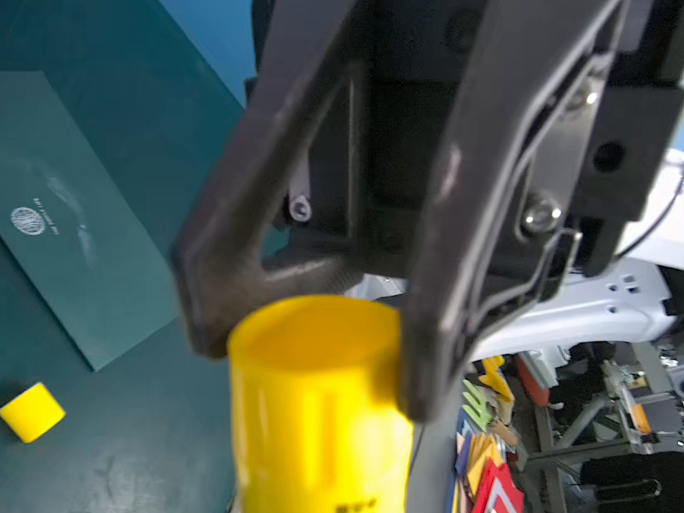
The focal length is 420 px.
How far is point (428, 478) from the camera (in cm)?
58.9
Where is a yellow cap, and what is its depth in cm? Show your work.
Position in the image: (32, 412)
Edge pixels: (18, 396), (46, 431)
Apparent size = √((46 − 18)² + (431 − 396)²) = 45 px
Real size ≈ 2.5 cm
Distance = focal length × real size / apparent size = 420 × 2.5 / 45 = 23.3 cm
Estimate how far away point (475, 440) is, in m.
0.699
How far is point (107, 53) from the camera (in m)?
0.402
